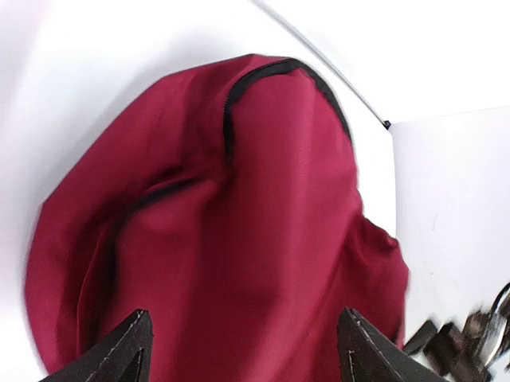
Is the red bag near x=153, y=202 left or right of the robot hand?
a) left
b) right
a
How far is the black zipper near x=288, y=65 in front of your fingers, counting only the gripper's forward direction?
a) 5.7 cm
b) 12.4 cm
b
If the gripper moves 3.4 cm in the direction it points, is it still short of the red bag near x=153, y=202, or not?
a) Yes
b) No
a
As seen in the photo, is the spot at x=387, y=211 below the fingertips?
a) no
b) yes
a
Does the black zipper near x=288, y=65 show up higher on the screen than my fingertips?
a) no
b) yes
b
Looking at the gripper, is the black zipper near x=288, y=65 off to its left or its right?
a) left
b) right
b
